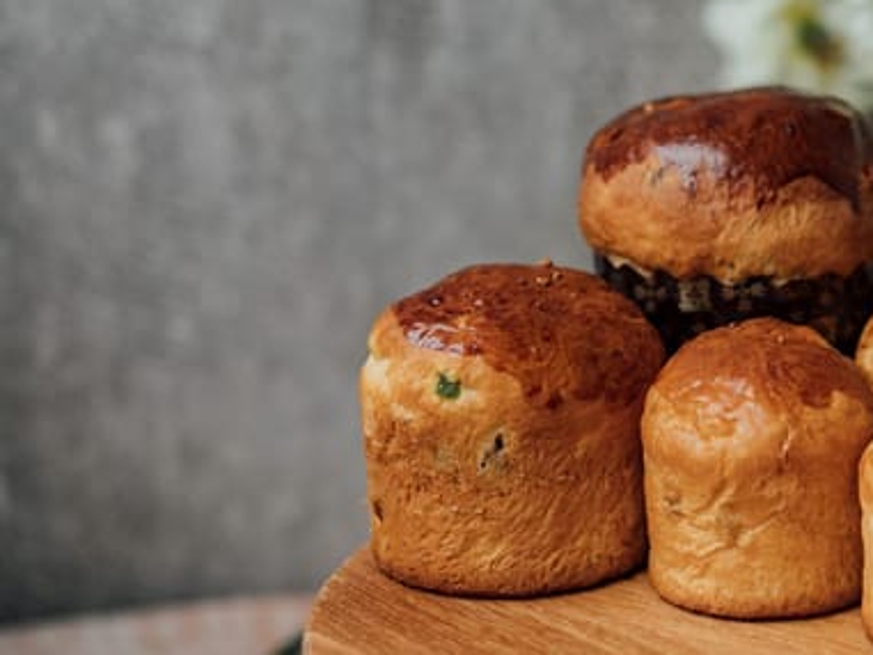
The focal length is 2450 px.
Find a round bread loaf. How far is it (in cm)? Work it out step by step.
Pixel: (507, 431)
Edges: (482, 594), (532, 266)
Size in pixels = √((532 − 482)² + (594 − 266)²) = 332 px
Actual size ≈ 10.5 cm
Depth = focal length × actual size ÷ size in pixels = 2450 × 10.5 ÷ 332 = 77.5 cm
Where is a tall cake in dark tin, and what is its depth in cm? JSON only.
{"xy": [745, 211], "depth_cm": 78.2}
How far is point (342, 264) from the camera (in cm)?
121.1
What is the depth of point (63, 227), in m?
1.215
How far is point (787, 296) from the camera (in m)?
0.795
